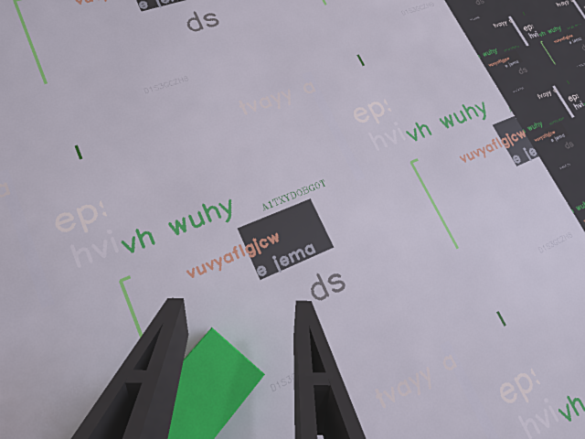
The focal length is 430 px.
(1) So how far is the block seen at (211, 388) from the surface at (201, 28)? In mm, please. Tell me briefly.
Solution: 188 mm or so.
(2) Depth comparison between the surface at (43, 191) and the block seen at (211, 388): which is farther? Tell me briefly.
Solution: My answer is the surface at (43, 191).
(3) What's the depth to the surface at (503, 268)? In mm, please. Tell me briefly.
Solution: Roughly 232 mm from the viewpoint.
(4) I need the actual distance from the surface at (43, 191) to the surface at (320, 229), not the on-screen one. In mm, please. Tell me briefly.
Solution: Around 134 mm, point to point.
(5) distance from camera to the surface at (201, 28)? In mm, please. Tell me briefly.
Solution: The surface at (201, 28) sits about 243 mm away.
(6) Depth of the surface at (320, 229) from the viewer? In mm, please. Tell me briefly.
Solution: 222 mm, roughly.
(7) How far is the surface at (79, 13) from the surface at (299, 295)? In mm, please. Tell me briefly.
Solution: ~191 mm
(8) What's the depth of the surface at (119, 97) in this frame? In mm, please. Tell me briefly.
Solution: That's 224 mm.
